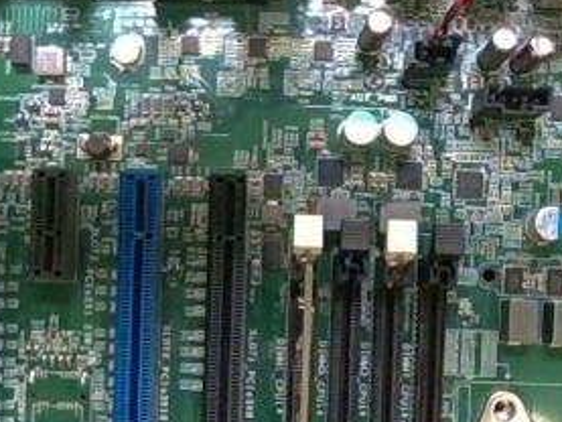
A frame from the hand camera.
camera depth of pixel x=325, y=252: 0.192 meters
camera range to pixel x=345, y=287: 0.191 meters
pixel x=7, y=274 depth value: 0.192 meters
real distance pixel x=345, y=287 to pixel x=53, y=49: 0.090 meters
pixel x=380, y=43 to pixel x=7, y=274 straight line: 0.105 meters
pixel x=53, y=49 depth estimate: 0.197 meters
